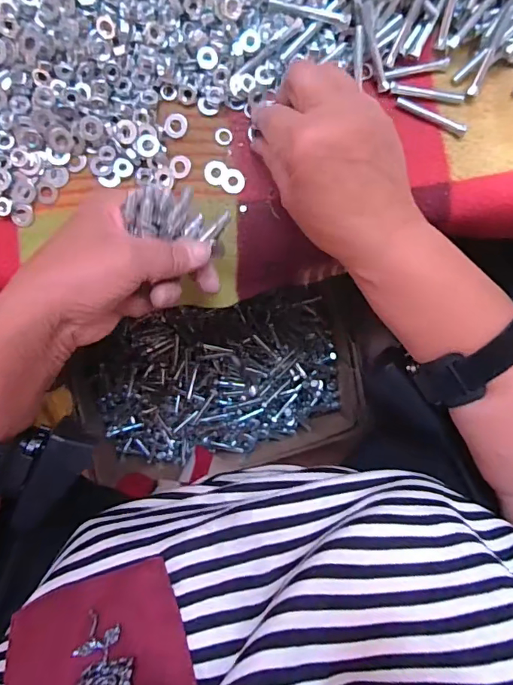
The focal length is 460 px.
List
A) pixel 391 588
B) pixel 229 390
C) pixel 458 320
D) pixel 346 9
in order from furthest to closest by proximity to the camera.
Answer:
pixel 229 390, pixel 346 9, pixel 458 320, pixel 391 588

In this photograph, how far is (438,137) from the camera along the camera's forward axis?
1.158 ft

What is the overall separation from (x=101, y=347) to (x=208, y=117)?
40.1 cm

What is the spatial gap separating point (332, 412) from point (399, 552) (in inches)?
18.62

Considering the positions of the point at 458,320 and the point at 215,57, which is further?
the point at 215,57

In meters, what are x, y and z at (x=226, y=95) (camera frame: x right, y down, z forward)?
(-0.022, -0.182, 0.340)

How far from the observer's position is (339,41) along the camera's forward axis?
33.4cm

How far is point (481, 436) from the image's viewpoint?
1.029 ft

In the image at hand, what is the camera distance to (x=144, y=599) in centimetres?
25.6

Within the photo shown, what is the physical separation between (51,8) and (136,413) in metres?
0.525

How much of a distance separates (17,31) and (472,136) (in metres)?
0.335

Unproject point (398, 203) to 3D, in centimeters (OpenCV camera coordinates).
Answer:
(8.8, -8.7, 28.8)

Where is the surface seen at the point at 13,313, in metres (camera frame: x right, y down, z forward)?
(-0.131, -0.016, 0.249)

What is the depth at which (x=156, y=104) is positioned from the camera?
0.338m

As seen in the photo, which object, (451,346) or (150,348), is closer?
(451,346)

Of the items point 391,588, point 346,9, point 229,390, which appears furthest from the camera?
point 229,390

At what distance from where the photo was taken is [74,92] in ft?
1.079

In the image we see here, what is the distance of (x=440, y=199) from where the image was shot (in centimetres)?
35.7

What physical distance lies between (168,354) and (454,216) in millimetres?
450

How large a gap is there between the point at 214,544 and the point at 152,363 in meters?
0.430

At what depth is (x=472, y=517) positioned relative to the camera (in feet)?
0.987

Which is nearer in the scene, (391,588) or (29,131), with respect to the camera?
(391,588)

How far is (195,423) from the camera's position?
0.651 meters
